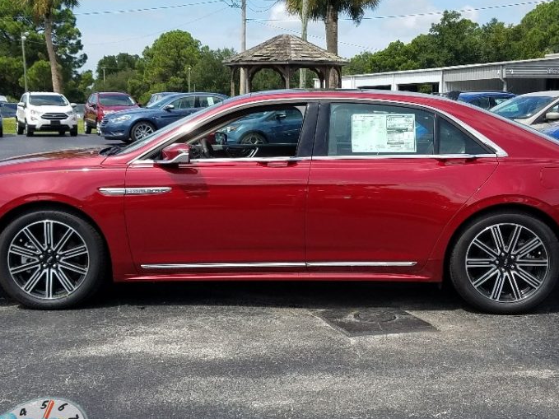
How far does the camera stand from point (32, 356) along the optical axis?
4308mm

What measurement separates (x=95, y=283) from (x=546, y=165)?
3.35 m

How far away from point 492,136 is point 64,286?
10.8ft

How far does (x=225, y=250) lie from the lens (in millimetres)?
5034

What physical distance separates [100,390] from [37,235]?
1701 millimetres

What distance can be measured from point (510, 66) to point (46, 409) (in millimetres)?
39092

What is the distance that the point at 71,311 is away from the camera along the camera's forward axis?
16.9 ft

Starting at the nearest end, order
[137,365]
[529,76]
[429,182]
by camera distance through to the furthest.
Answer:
[137,365]
[429,182]
[529,76]

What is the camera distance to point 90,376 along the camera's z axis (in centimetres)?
399

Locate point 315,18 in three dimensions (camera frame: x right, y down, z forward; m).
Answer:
(1.66, -8.72, 31.82)

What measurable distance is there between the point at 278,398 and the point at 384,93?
2613 mm

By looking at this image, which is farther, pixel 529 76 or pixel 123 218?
pixel 529 76

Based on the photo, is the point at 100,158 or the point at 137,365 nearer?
the point at 137,365

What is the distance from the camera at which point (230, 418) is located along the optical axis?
3.50 metres

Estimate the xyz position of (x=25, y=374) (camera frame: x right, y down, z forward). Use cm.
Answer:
(-143, 93, 403)

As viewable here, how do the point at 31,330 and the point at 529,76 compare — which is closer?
the point at 31,330

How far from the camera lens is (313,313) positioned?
5.17 meters

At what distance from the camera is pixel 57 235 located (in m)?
5.11

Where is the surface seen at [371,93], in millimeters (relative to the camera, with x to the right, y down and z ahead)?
(705, -887, 5341)

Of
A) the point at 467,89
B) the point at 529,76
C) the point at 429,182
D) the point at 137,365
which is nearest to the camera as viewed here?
the point at 137,365

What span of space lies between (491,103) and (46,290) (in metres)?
17.5

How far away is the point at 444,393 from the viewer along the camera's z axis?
3778 mm

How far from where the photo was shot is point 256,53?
21498 millimetres
